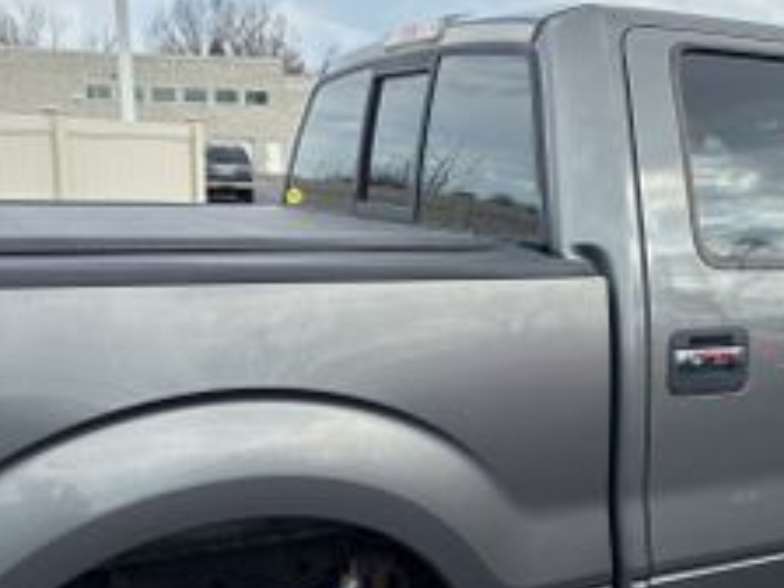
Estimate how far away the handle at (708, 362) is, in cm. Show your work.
Edge pixels: (668, 362), (750, 362)
True size ≈ 17.2 cm
Size in pixels = 750 - 668 = 82 px
Focal length ≈ 1050 px
Distance = focal length * true size / size in pixels = 1050 * 17.2 / 82 = 220.2 cm
